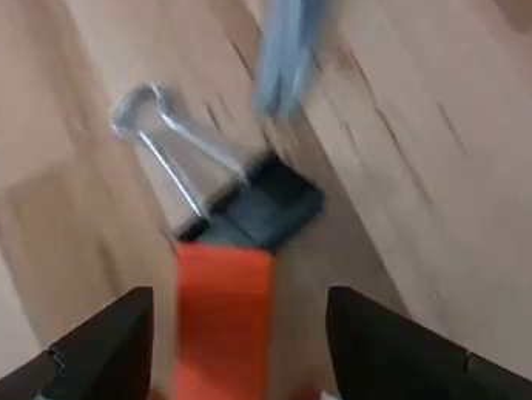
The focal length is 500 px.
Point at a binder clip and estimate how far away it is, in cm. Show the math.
Pixel: (261, 209)
Edge pixels: (113, 129), (293, 235)
Size in pixels = √((293 - 113)² + (235 - 129)²) = 209 px
Actual size ≈ 5.5 cm
Depth = focal length × actual size / size in pixels = 500 × 5.5 / 209 = 13.2 cm
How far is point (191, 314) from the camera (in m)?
0.11
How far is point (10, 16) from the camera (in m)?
0.14
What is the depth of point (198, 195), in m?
0.13
